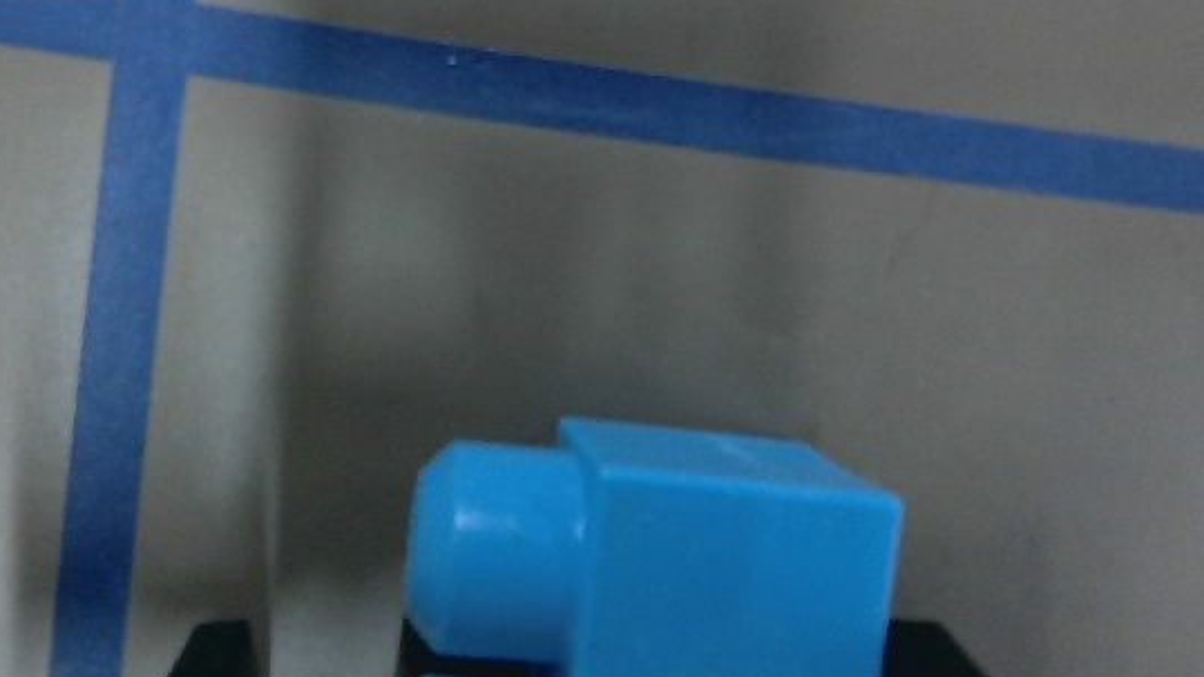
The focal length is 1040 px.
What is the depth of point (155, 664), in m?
0.149
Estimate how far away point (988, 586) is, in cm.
16.1
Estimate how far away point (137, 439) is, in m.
0.147
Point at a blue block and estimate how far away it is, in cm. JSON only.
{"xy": [695, 579], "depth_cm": 12.3}
